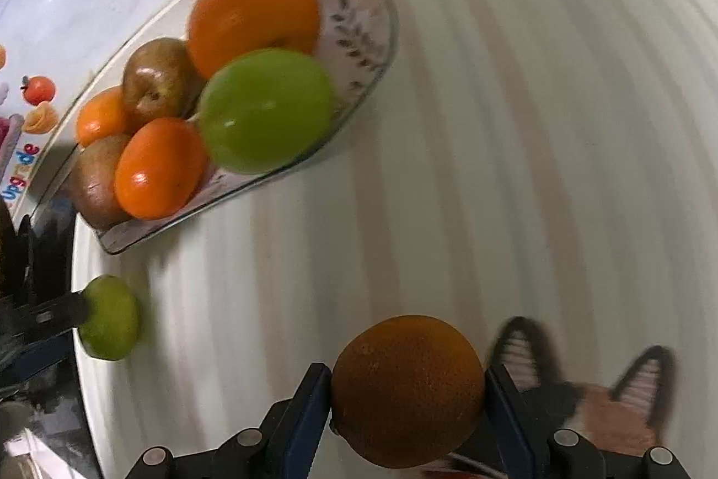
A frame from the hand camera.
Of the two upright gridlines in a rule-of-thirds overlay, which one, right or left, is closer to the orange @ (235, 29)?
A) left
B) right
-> A)
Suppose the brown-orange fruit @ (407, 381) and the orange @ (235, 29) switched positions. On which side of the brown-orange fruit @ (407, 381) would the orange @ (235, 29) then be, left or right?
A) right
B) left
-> A)
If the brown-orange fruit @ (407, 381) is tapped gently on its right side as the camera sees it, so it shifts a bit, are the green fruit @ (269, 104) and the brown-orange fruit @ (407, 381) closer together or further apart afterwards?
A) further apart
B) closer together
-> B)
